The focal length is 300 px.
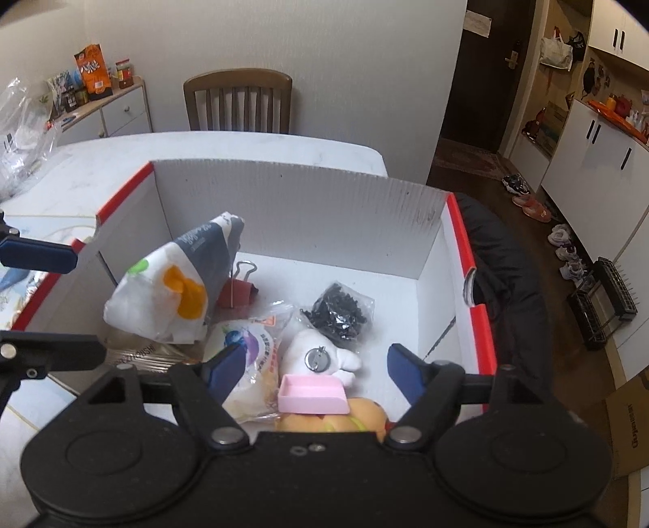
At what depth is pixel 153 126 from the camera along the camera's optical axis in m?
1.16

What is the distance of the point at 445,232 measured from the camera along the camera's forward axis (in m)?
0.22

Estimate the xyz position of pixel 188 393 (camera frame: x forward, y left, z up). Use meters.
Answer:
(0.072, 0.035, -0.031)

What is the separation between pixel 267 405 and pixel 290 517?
0.15 metres

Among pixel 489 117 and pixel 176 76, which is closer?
pixel 176 76

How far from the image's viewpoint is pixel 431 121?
1036mm

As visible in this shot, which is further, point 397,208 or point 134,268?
point 397,208

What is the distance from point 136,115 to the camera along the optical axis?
1.01 m

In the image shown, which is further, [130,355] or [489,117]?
[489,117]

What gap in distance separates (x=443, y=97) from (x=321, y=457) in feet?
4.14

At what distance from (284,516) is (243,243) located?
29.0 cm

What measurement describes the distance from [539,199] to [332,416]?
100.55 inches

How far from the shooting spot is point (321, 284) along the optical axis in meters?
0.29

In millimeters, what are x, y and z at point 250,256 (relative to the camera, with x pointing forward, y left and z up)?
(313, 71, 22)

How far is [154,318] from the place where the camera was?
0.491 ft

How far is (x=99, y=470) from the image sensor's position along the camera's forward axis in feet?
0.11

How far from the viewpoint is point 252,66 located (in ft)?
3.12

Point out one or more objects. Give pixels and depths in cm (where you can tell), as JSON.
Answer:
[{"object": "white plush badge", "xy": [321, 358], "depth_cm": 21.3}, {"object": "wooden chair", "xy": [239, 102], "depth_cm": 105.8}, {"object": "yellow plush toy", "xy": [337, 418], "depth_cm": 15.5}, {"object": "red binder clip", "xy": [239, 293], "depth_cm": 25.4}, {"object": "blueberry snack packet", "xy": [248, 349]}, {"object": "small pink tray", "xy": [312, 394]}]
